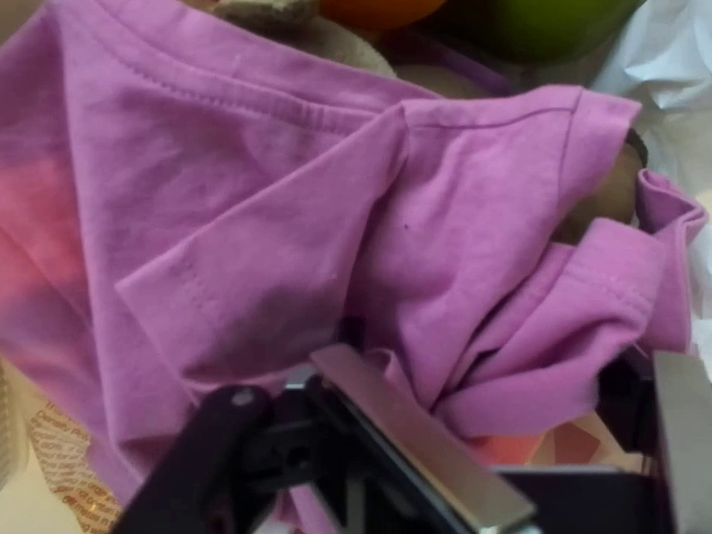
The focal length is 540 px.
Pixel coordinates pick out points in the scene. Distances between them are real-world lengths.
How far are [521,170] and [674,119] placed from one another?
0.114 metres

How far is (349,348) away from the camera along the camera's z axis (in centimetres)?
12.7

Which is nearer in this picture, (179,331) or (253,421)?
(253,421)

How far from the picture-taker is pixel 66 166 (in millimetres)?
137

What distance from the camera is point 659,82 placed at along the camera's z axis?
7.48 inches

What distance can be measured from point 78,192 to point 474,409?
0.360 ft

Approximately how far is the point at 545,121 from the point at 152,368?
11.3 cm

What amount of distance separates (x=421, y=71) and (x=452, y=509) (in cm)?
16.0

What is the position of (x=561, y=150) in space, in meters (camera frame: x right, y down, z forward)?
(0.048, -0.028, 0.127)

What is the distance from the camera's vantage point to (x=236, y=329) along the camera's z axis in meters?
0.130

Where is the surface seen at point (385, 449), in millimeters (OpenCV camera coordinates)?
(5, 30, 90)

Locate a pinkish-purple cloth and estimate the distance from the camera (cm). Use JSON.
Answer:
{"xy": [254, 193], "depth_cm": 13.5}

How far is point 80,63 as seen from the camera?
4.96 inches

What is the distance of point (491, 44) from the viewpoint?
207 mm

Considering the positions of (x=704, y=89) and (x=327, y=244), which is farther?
(x=704, y=89)

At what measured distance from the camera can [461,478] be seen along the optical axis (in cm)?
7.9

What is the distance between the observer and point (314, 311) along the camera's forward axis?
13.5 centimetres

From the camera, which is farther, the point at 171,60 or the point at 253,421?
the point at 171,60
